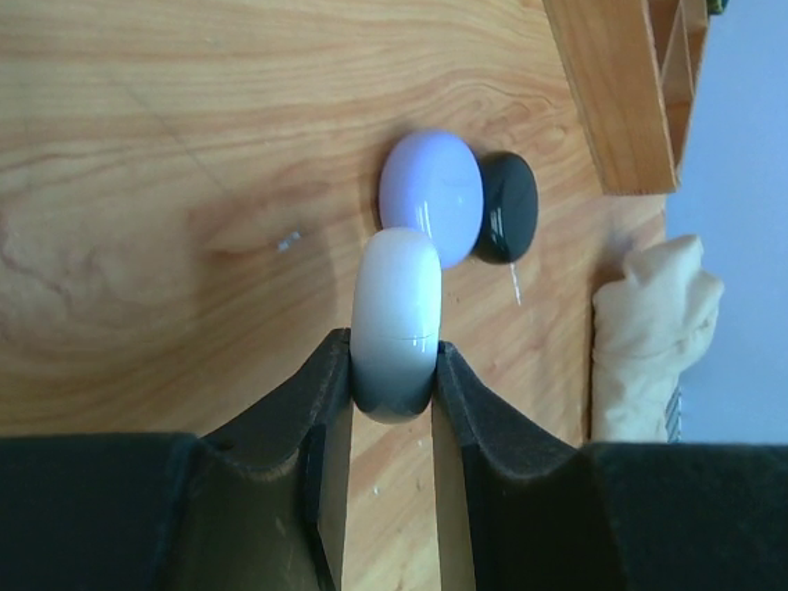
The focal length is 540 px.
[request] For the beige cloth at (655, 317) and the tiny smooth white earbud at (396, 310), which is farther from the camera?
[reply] The beige cloth
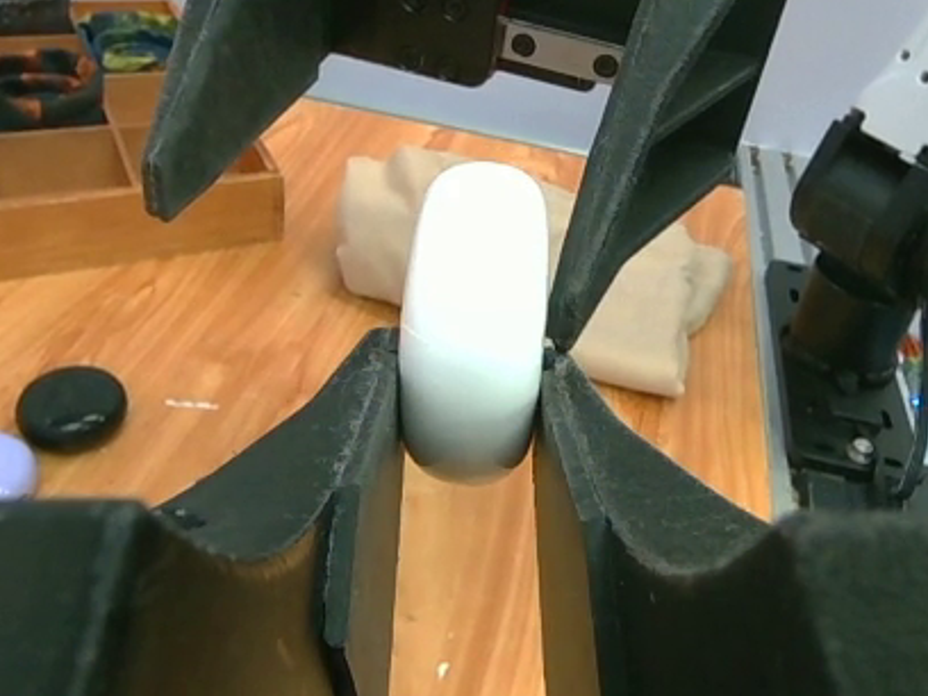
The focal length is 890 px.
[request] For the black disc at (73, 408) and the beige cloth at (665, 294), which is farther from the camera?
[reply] The beige cloth
